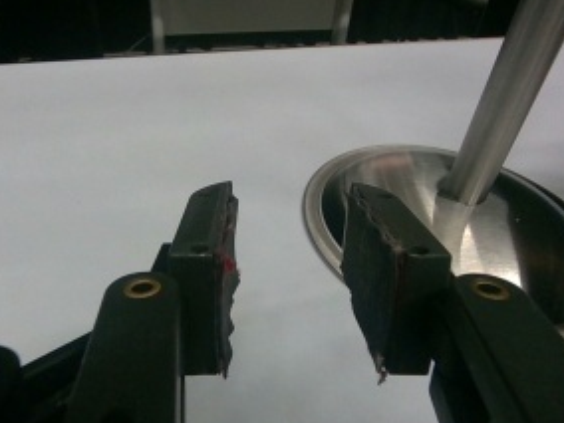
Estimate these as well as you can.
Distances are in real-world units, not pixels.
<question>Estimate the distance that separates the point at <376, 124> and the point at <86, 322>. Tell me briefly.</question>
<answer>They're about 23 centimeters apart.</answer>
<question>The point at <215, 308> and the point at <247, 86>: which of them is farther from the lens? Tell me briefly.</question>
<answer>Looks like the point at <247, 86>.</answer>
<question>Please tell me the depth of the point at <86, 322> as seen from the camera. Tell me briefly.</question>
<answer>Close to 16 centimeters.</answer>
